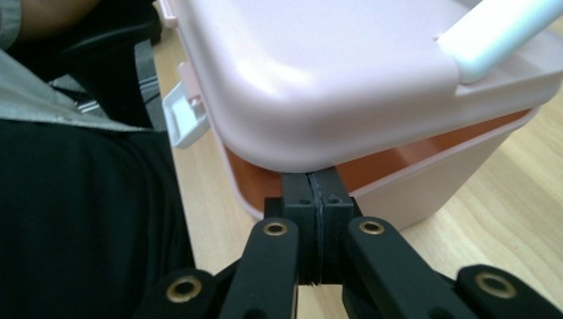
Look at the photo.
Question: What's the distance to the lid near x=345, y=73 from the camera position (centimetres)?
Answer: 7.8 cm

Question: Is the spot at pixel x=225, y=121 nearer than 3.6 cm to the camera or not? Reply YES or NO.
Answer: NO

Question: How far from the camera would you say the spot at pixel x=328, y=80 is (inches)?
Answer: 3.0 in

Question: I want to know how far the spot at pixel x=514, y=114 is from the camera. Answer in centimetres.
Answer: 12.4 cm

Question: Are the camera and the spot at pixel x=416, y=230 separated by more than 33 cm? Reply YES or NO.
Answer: NO

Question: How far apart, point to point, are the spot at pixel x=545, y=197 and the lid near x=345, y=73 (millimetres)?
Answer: 260 mm

